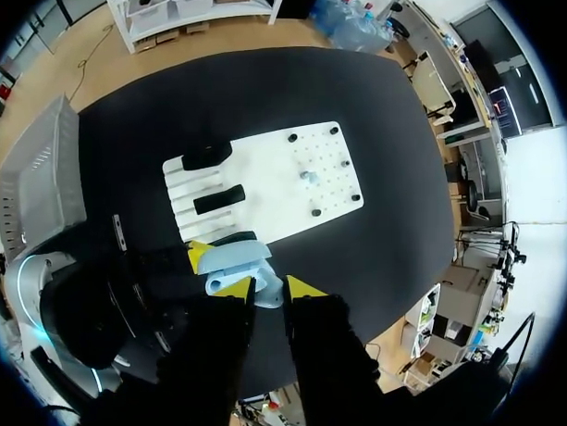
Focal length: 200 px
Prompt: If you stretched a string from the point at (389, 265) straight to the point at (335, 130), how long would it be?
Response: Around 29.0 centimeters

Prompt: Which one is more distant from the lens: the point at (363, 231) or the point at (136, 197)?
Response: The point at (363, 231)

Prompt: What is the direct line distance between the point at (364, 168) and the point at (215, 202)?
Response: Around 26.6 centimeters

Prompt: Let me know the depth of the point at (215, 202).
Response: Around 23.8 centimeters

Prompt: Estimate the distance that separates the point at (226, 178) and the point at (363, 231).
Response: Around 25.2 centimeters

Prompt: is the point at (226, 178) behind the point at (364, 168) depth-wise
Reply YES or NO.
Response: NO

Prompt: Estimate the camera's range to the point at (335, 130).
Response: Around 30.5 centimeters

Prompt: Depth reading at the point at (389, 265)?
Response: Around 35.8 centimeters

